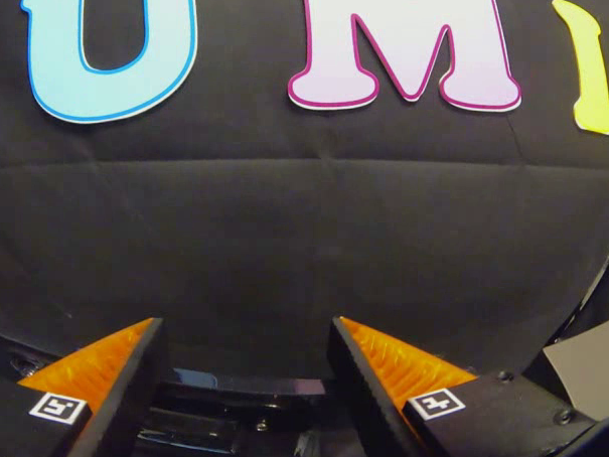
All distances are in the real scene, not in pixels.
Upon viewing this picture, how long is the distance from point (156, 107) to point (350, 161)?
26.5cm

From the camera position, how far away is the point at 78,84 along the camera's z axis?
0.33m

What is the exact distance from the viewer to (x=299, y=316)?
0.50 meters

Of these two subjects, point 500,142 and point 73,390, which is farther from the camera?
point 500,142

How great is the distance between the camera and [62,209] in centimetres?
40.6

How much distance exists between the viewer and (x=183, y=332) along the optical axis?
0.51m

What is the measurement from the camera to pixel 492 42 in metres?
0.35

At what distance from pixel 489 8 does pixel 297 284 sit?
22.44 inches

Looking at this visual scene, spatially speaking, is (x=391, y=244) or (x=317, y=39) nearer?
(x=317, y=39)

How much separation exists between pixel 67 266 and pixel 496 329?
813mm

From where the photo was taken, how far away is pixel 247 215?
17.00 inches

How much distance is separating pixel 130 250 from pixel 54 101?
28.5 cm

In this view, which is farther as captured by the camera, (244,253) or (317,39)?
(244,253)

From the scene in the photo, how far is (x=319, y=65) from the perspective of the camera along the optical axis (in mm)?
361

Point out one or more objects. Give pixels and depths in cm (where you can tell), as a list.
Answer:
- washing machine [241, 424]
- black cloth wall [241, 222]: 43.5 cm

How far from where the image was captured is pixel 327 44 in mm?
350

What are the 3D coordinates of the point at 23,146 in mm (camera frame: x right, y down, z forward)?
(-431, -137, 359)

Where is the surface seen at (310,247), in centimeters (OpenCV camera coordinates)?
(0.9, 3.0, 45.6)
